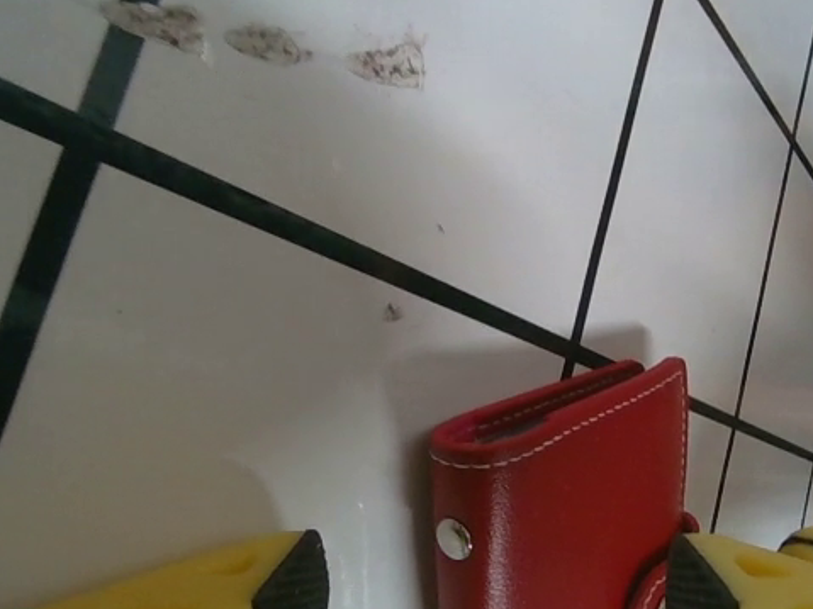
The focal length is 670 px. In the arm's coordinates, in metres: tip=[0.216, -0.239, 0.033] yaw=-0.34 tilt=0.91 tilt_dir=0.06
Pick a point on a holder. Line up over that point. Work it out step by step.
Holder: pixel (557, 553)
Where the gripper would land: (377, 513)
Offset right in the picture ≈ 0.026 m
Offset up in the picture ≈ -0.012 m
Picture right, in the arm's axes = (cos(yaw), sin(yaw)) = (cos(-0.34), sin(-0.34)) = (0.943, -0.333)
Picture up, in the arm's axes = (-sin(yaw), cos(yaw)) = (0.333, 0.943)
Move = offset right × picture right + offset up × picture up = 0.026 × (0.943, -0.333) + (-0.012) × (0.333, 0.943) = (0.021, -0.020) m
Goal = tip + move = (0.216, -0.239) + (0.021, -0.020) = (0.237, -0.259) m
Distance to move = √(0.021² + (-0.020)²) = 0.029 m
Lined up before moving (within 0.02 m)? 0.029 ≥ 0.02, so no
